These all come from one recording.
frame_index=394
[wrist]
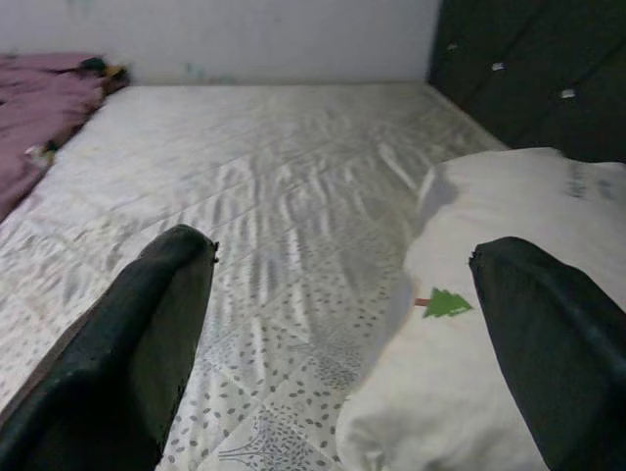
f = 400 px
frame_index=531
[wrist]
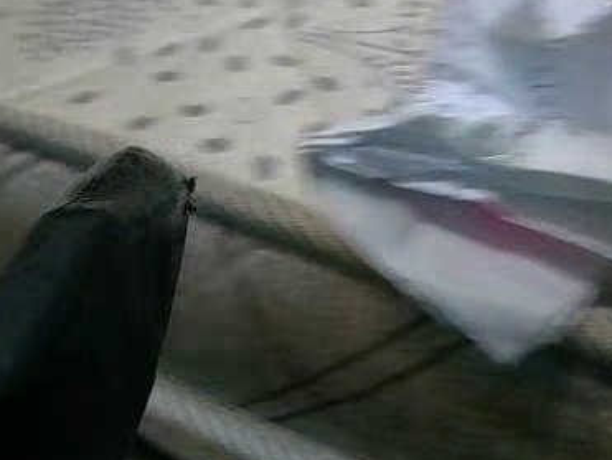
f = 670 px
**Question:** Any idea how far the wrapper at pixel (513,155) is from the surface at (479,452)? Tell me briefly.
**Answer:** Best guess: 6.8 centimetres.

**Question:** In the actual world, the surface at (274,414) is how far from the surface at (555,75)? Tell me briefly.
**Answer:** 11.4 centimetres or so.

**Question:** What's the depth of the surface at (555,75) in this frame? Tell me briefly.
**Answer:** 13.7 centimetres.

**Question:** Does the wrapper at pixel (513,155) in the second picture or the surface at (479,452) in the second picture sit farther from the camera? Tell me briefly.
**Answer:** The surface at (479,452) in the second picture is more distant.

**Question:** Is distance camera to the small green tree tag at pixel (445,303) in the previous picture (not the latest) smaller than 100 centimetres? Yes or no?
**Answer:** Yes

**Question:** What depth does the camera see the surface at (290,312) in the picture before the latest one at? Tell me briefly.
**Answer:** It's 55.5 centimetres away.

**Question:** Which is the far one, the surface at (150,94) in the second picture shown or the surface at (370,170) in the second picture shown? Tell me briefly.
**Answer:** the surface at (150,94) in the second picture shown

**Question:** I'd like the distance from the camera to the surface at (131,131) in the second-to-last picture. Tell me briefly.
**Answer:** 102.7 centimetres or so.

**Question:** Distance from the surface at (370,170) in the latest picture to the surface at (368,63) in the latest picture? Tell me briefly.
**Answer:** Estimated: 6.8 centimetres.

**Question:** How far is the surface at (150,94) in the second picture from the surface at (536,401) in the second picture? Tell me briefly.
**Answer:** Best guess: 14.2 centimetres.

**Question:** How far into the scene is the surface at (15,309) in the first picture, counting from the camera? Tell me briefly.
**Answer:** Somewhere near 54.7 centimetres.

